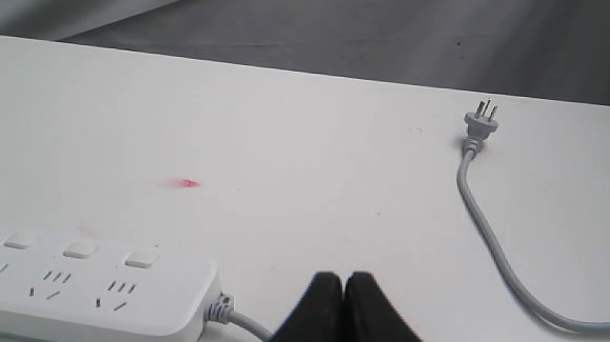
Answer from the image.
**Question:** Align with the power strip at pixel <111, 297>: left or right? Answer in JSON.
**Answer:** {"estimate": "left"}

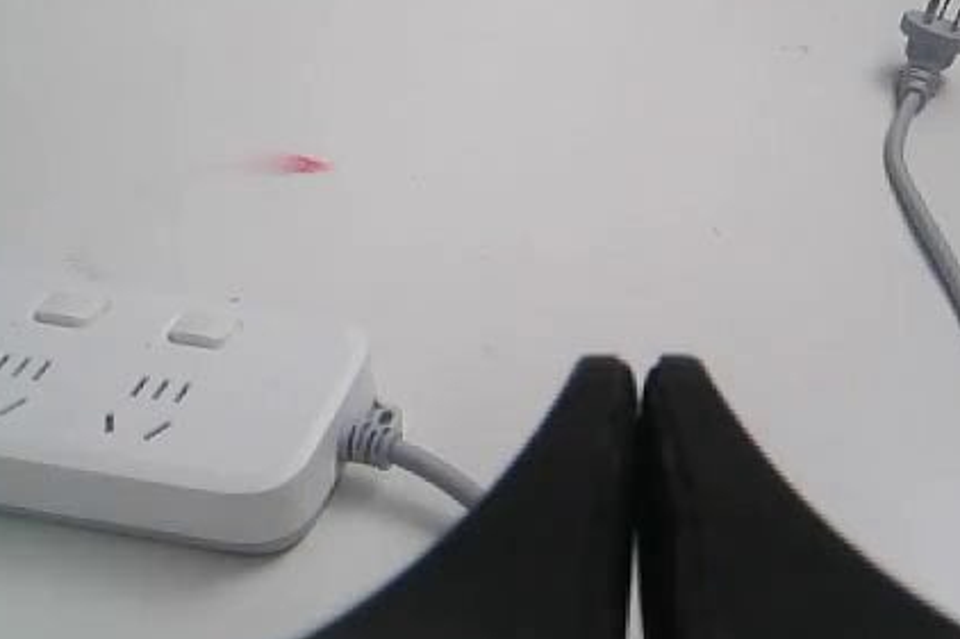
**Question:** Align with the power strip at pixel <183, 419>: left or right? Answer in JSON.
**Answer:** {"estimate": "left"}

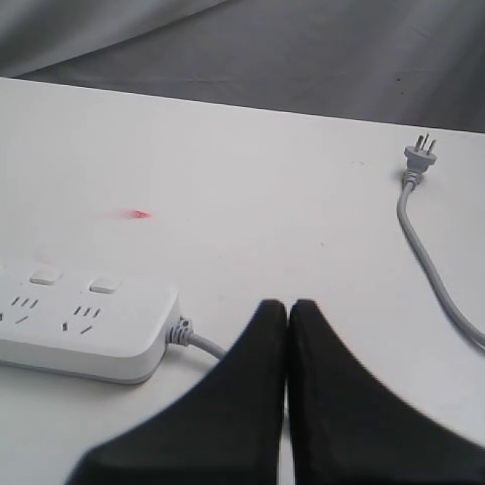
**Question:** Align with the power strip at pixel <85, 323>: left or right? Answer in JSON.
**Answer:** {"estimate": "left"}

